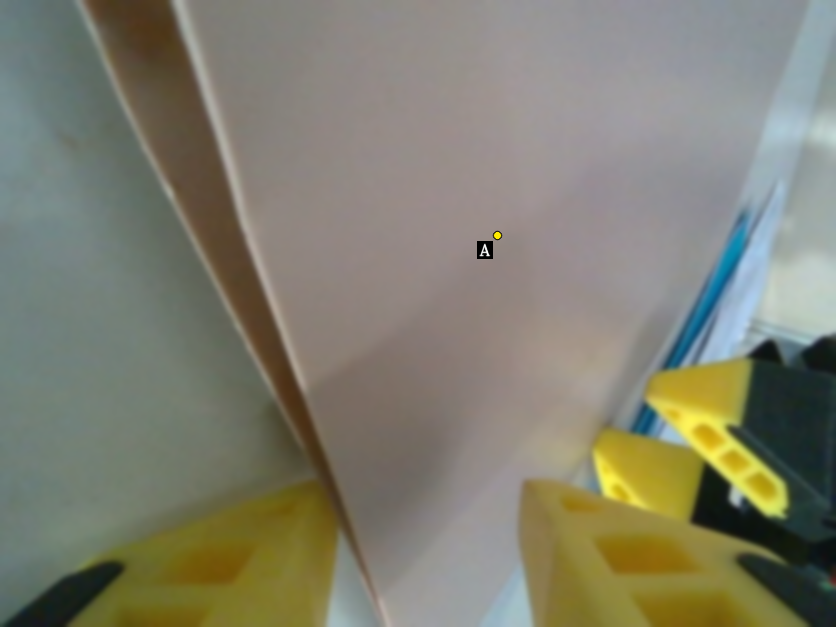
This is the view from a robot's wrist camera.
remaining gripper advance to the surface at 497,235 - 4.8 centimeters
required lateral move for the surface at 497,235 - Right
